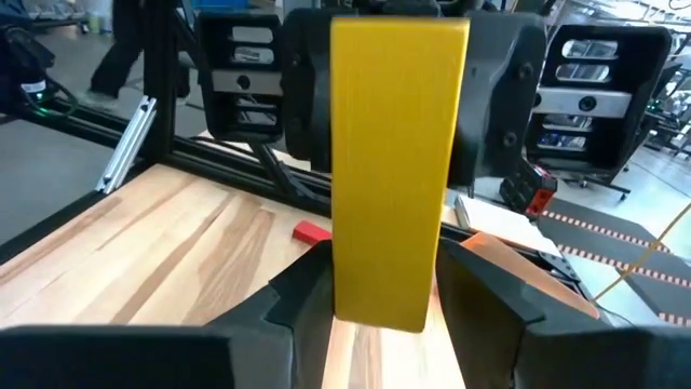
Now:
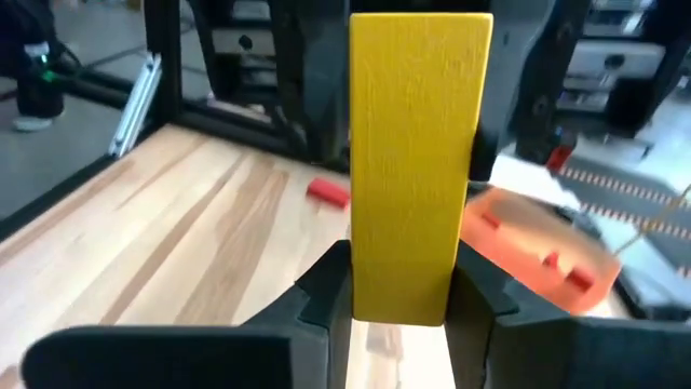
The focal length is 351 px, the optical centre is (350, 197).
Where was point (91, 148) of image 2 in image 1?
[78, 185]
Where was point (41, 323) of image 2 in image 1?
hidden
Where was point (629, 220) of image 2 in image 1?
[609, 264]
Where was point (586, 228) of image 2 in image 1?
[566, 274]
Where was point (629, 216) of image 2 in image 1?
[609, 260]
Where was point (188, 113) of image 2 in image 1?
[178, 153]
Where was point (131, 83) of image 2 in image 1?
[124, 122]
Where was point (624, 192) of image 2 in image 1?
[604, 235]
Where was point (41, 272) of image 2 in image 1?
[13, 315]
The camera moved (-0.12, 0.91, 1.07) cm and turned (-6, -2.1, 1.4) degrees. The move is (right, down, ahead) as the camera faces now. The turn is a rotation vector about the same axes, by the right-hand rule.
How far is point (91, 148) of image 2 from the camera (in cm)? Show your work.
In image 1: (78, 185)
Lens distortion: small
With the camera's turn undone = (78, 185) rotated by (6, 2.1, -1.4) degrees = (95, 155)
Parallax in y = 155 - 148 = 7 px, too small to triangulate
Estimated depth ≈ 47.2 cm
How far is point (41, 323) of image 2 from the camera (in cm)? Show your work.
In image 1: hidden, so can't triangulate
Estimated depth ≈ 28.2 cm
